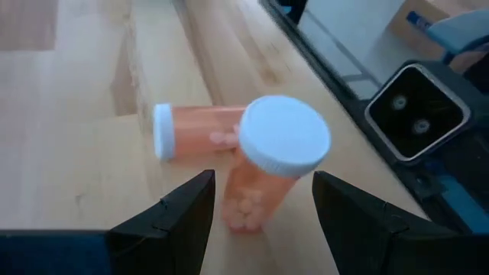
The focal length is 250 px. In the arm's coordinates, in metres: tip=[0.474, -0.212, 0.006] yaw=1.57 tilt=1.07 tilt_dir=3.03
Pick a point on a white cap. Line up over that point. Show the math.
White cap: at (163, 131)
Where the gripper would land: (259, 201)
Error right in the image ≈ -0.049 m
Error up in the image ≈ 0.021 m
Image right, in the arm's axes = (cos(yaw), sin(yaw)) = (cos(1.57), sin(1.57)) = (0.001, 1.000)
Image up, in the arm's axes = (-sin(yaw), cos(yaw)) = (-1.000, 0.001)
Move = error right · image right + error up · image up = -0.049 · (0.001, 1.000) + 0.021 · (-1.000, 0.001) = (-0.021, -0.049) m
New position = tip + move = (0.474, -0.212) + (-0.021, -0.049) = (0.453, -0.261) m
Length of the move = √((-0.021)² + (-0.049)²) = 0.053 m
Lined up already (within 0.02 m)? 0.053 ≥ 0.02, so no
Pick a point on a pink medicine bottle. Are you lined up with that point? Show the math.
Pink medicine bottle: at (194, 130)
Where the gripper would land: (259, 201)
Error right in the image ≈ -0.036 m
Error up in the image ≈ 0.026 m
Image right, in the arm's axes = (cos(yaw), sin(yaw)) = (cos(1.57), sin(1.57)) = (0.001, 1.000)
Image up, in the arm's axes = (-sin(yaw), cos(yaw)) = (-1.000, 0.001)
Move = error right · image right + error up · image up = -0.036 · (0.001, 1.000) + 0.026 · (-1.000, 0.001) = (-0.026, -0.036) m
New position = tip + move = (0.474, -0.212) + (-0.026, -0.036) = (0.448, -0.248) m
Length of the move = √((-0.026)² + (-0.036)²) = 0.044 m
Lined up (within 0.02 m)? 0.044 ≥ 0.02, so no
